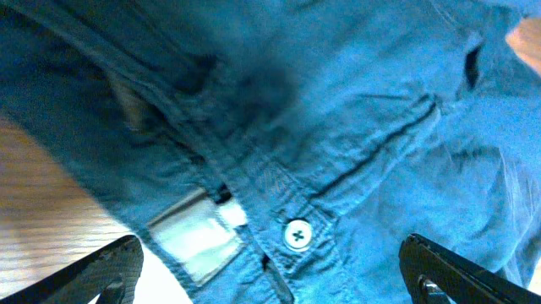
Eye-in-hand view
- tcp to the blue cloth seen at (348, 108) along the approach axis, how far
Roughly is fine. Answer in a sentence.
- The approach depth from the fingertips to the blue cloth seen at (348, 108) is about 4 inches.
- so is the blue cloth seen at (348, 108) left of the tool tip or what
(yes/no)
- no
